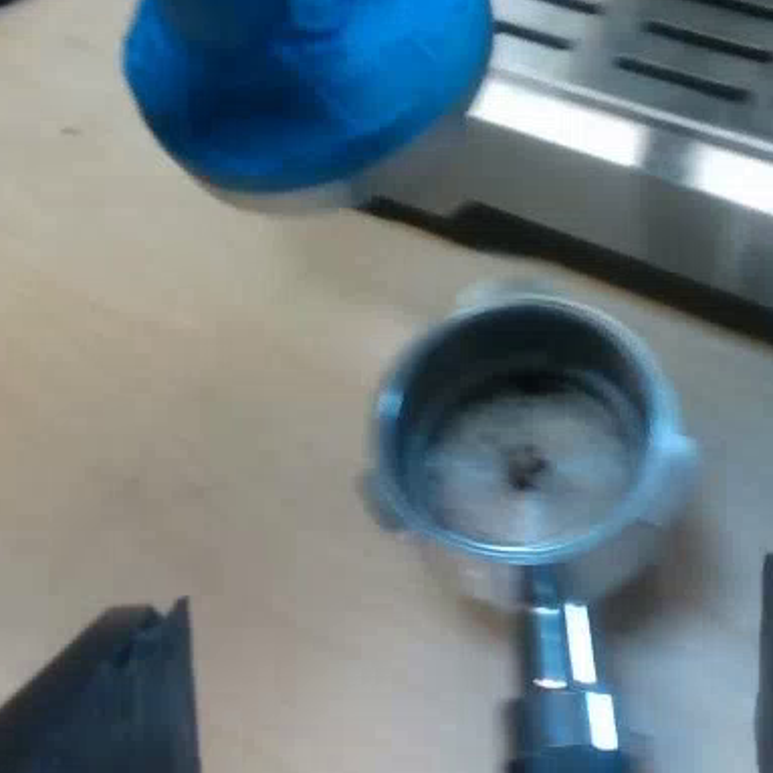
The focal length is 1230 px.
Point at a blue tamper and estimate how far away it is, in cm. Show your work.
Position in the image: (305, 47)
Edges: (126, 40), (491, 40)
Apparent size = 491 − 126 = 365 px
Real size ≈ 4.8 cm
Distance = focal length × real size / apparent size = 1230 × 4.8 / 365 = 16.2 cm
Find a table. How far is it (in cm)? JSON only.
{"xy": [33, 410], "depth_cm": 35.0}
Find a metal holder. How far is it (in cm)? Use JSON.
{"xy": [521, 440], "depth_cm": 26.2}
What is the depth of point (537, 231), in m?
0.360
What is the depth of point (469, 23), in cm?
15.3
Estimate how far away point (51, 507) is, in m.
0.329
